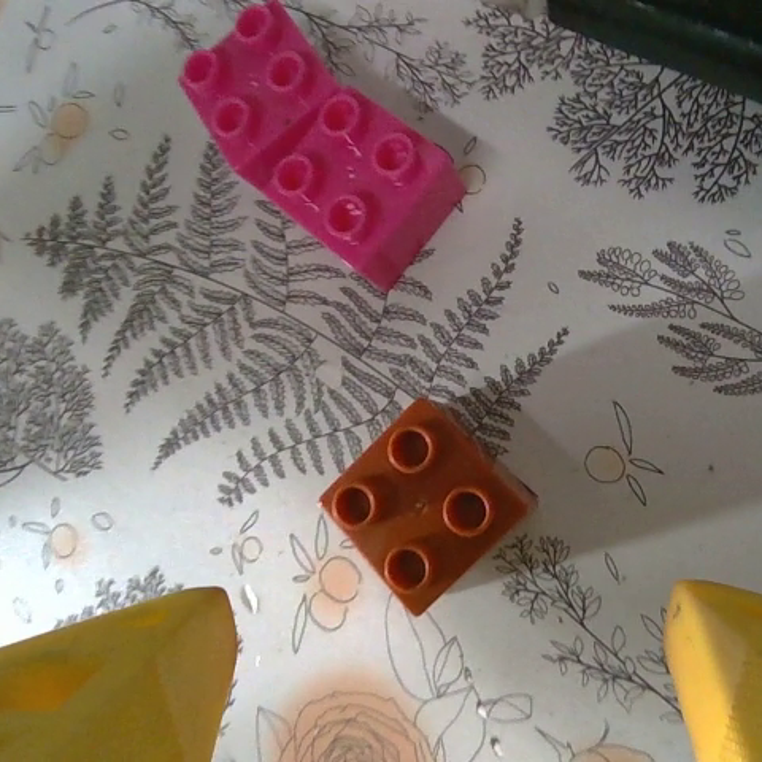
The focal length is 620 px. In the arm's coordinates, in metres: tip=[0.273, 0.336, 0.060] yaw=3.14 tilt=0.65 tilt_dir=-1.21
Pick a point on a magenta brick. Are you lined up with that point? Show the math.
Magenta brick: pixel (250, 86)
Going straight down, the gripper lands at: (501, 573)
Offset right in the image ≈ -0.051 m
Offset up in the image ≈ 0.113 m
Image right, in the arm's axes = (cos(yaw), sin(yaw)) = (cos(3.14), sin(3.14)) = (-1.000, 0.002)
Image up, in the arm's axes = (-sin(yaw), cos(yaw)) = (-0.002, -1.000)
Move = offset right × image right + offset up × image up = -0.051 × (-1.000, 0.002) + 0.113 × (-0.002, -1.000) = (0.051, -0.113) m
New position = tip + move = (0.273, 0.336) + (0.051, -0.113) = (0.324, 0.223) m
Length of the move = √(0.051² + (-0.113)²) = 0.124 m
Lined up (within 0.02 m)? 0.124 ≥ 0.02, so no
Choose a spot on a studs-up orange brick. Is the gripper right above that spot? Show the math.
Studs-up orange brick: pixel (426, 500)
Going straight down, the gripper lands at: (501, 573)
Offset right in the image ≈ -0.011 m
Offset up in the image ≈ 0.017 m
Image right, in the arm's axes = (cos(yaw), sin(yaw)) = (cos(3.14), sin(3.14)) = (-1.000, 0.002)
Image up, in the arm's axes = (-sin(yaw), cos(yaw)) = (-0.002, -1.000)
Move = offset right × image right + offset up × image up = -0.011 × (-1.000, 0.002) + 0.017 × (-0.002, -1.000) = (0.011, -0.017) m
New position = tip + move = (0.273, 0.336) + (0.011, -0.017) = (0.284, 0.319) m
Length of the move = √(0.011² + (-0.017)²) = 0.02025 m
Lined up (within 0.02 m)? 0.02025 ≥ 0.02, so no
